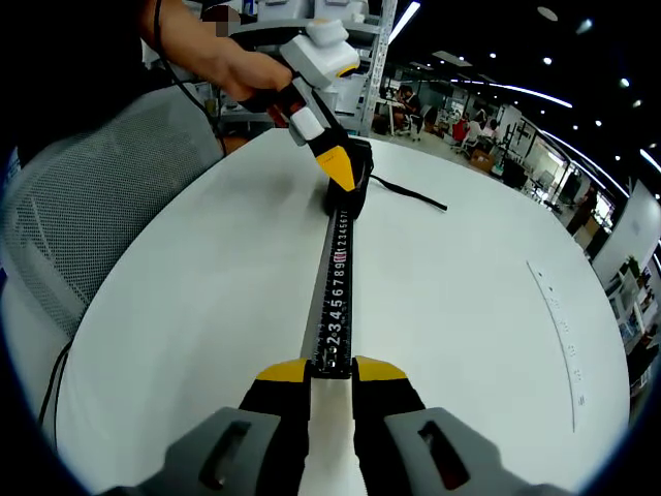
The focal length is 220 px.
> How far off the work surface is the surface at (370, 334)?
0 mm
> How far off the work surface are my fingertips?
20 mm
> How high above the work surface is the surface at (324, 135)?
93 mm
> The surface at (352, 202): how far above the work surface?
27 mm
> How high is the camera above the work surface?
151 mm
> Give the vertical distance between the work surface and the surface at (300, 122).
105 mm
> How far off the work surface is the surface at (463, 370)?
0 mm
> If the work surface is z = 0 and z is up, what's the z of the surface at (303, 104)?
124 mm
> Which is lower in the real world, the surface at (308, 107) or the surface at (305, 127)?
the surface at (305, 127)
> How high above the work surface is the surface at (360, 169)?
63 mm
